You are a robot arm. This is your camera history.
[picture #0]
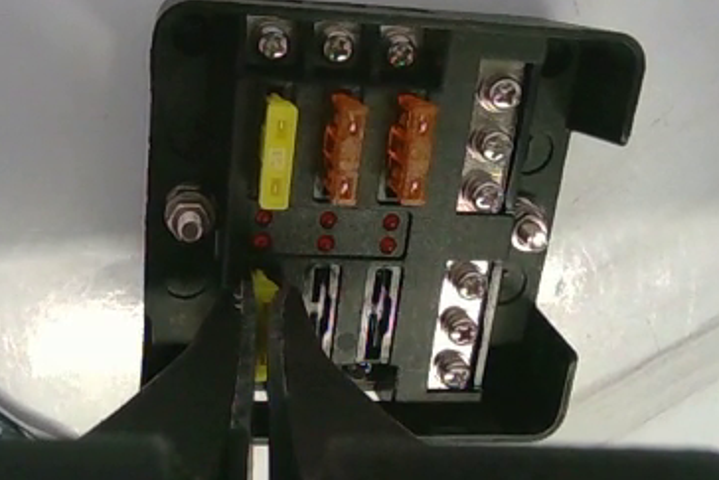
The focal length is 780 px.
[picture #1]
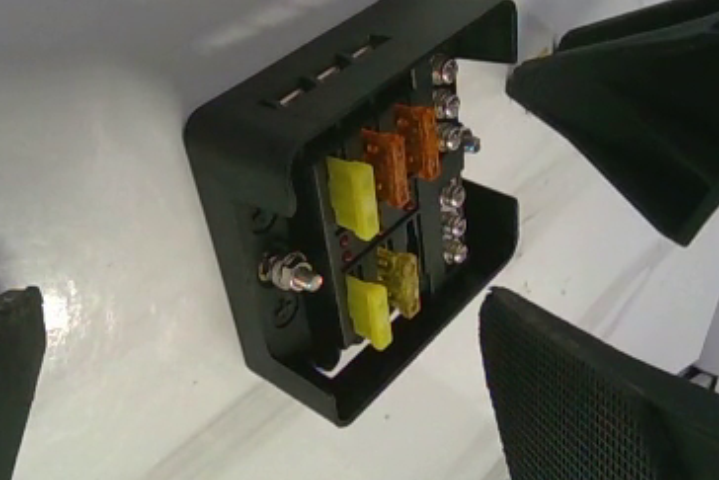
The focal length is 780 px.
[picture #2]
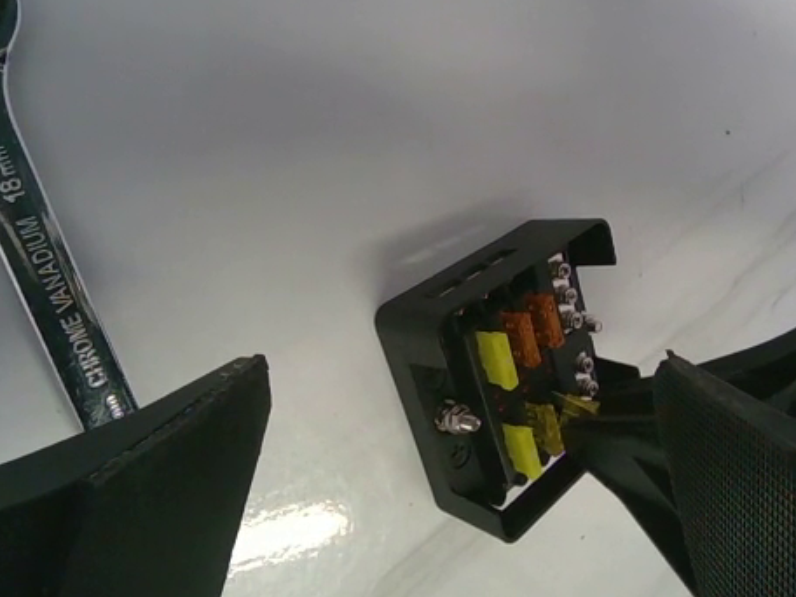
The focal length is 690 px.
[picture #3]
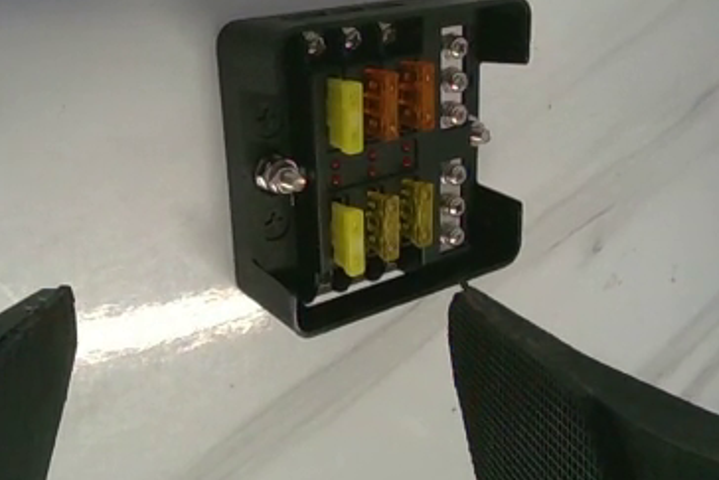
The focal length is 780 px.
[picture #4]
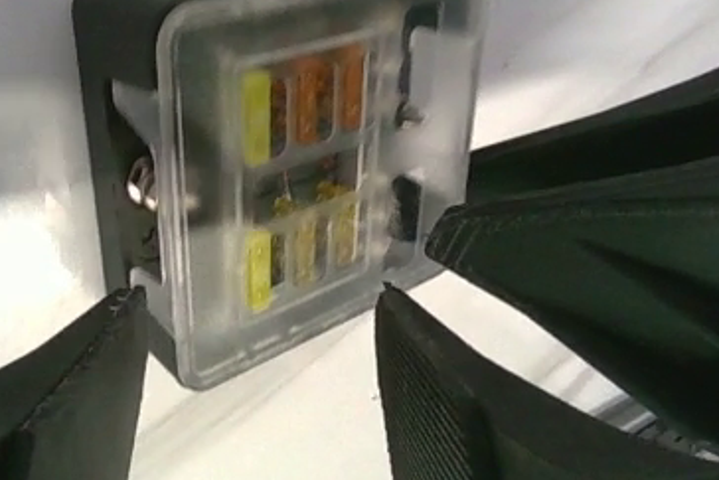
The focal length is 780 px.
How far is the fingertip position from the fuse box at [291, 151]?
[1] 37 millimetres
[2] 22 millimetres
[1]
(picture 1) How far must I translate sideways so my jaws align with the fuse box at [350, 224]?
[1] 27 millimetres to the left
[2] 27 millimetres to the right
[2]
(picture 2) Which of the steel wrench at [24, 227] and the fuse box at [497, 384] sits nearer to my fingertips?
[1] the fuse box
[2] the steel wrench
[1]
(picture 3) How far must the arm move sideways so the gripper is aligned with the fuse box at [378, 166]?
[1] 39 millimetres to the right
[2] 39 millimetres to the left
[1]
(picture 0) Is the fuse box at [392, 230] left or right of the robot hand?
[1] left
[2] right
[2]
